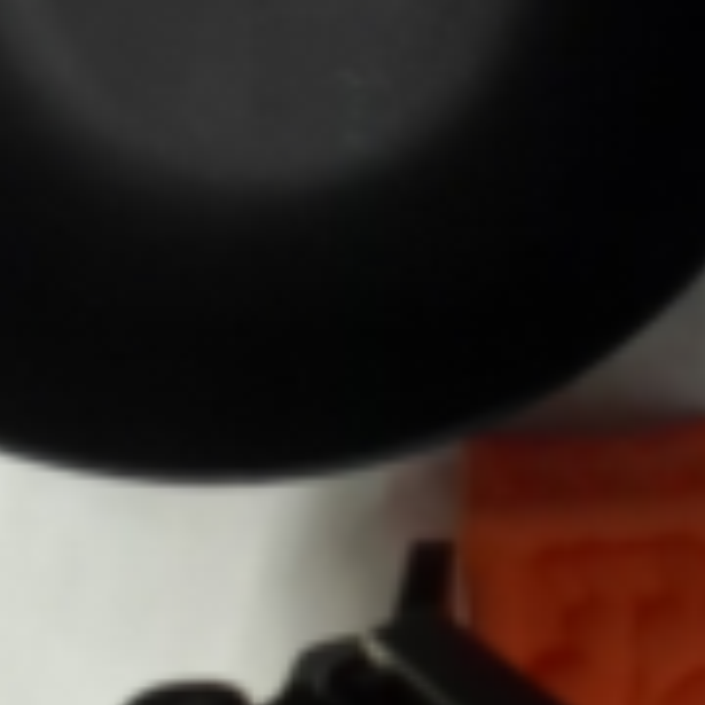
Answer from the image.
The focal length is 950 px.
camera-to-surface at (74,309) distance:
0.166 m
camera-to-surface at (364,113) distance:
0.185 m
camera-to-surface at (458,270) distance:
0.165 m
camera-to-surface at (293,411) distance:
0.143 m
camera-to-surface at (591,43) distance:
0.171 m
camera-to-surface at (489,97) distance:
0.180 m
